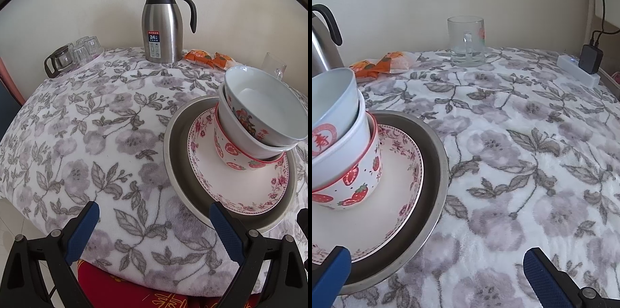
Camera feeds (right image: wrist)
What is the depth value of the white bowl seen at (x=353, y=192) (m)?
0.166 meters
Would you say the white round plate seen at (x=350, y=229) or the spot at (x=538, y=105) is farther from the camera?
the spot at (x=538, y=105)
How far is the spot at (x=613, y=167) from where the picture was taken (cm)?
26.7 centimeters
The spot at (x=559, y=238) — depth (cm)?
20.3 centimeters
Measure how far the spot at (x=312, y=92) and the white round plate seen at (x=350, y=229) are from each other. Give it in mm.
153 millimeters
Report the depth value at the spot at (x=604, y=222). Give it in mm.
212 millimeters
